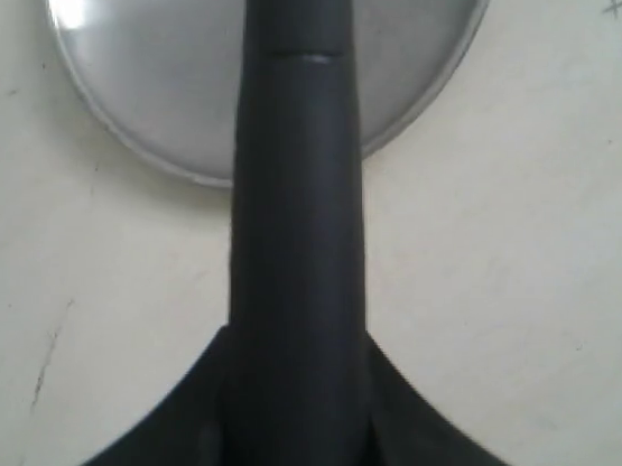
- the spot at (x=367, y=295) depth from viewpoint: 25.2 cm
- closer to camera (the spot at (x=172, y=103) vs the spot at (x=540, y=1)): The spot at (x=540, y=1)
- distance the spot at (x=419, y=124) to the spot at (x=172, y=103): 11.7 cm
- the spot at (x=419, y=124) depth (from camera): 24.0 cm
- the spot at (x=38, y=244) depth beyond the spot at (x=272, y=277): 21.3 cm
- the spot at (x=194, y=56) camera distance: 25.6 cm
